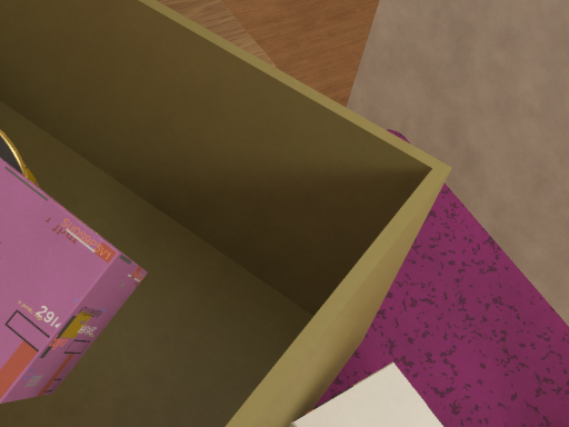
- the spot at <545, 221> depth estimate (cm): 84.2
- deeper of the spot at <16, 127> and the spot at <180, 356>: spot at <16, 127>
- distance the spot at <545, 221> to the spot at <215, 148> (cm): 54.4
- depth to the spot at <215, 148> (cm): 41.8
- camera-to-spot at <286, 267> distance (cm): 45.2
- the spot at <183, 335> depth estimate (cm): 44.4
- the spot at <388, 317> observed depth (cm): 48.0
